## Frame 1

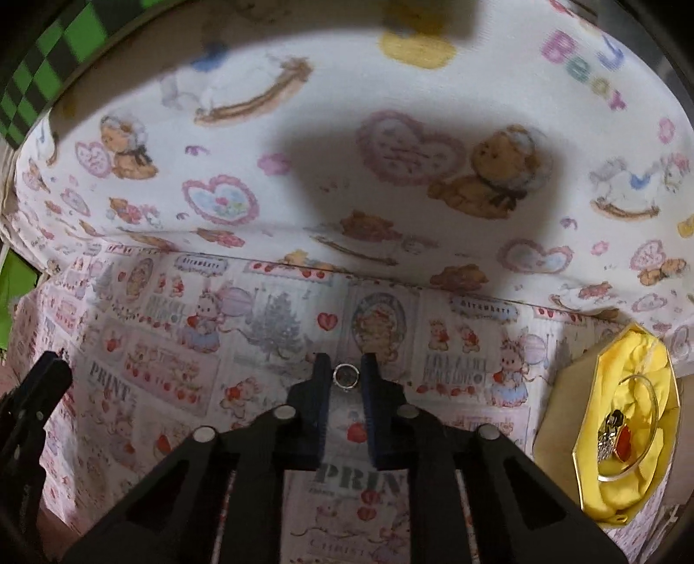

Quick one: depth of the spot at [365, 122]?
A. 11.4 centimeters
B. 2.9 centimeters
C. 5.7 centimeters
C
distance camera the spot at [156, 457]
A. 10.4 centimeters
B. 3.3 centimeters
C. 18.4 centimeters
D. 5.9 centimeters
A
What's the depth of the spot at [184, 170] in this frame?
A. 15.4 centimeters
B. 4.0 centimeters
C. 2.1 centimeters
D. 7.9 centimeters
D
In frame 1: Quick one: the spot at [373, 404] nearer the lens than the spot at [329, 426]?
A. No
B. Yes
B
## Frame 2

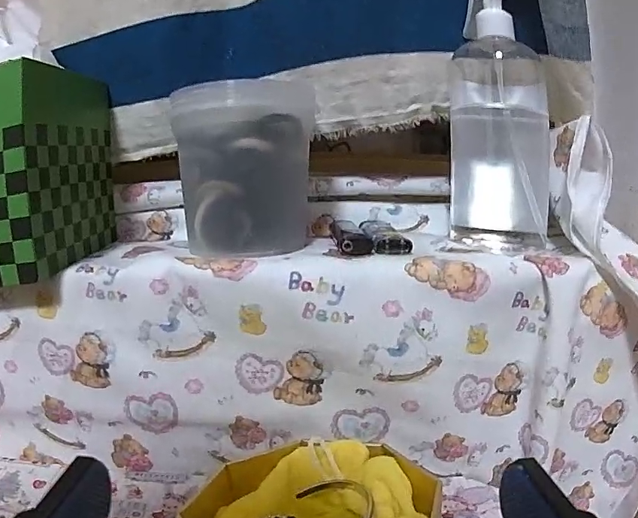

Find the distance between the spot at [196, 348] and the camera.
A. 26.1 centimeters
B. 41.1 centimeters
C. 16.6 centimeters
A
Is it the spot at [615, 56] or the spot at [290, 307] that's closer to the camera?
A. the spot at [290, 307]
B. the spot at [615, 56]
A
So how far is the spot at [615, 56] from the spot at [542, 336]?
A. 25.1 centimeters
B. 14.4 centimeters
A
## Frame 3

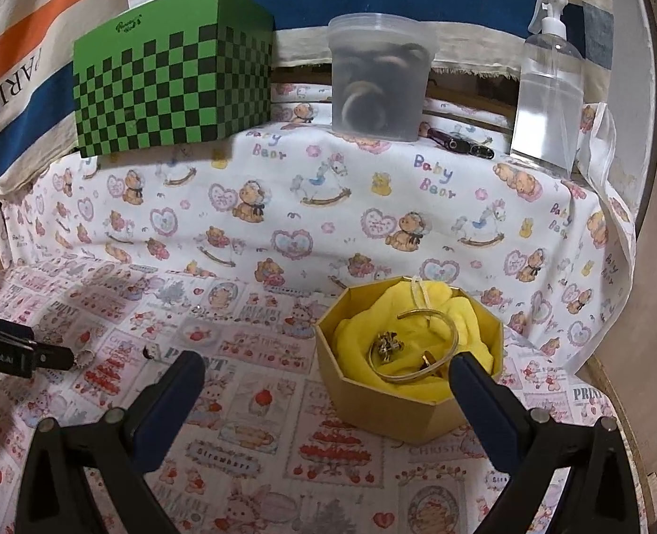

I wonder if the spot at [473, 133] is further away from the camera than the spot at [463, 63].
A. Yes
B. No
A
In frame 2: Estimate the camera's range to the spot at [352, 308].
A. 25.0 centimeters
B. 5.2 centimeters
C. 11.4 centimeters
A
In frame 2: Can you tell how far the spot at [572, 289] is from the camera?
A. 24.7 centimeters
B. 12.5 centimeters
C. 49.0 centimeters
A
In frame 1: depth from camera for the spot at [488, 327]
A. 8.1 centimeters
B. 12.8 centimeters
B
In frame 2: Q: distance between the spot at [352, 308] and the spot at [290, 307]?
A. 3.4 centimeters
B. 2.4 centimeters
A
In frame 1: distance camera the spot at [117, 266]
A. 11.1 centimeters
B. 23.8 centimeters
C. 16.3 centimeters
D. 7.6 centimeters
C
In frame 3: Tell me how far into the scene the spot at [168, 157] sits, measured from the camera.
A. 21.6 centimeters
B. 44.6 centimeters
A
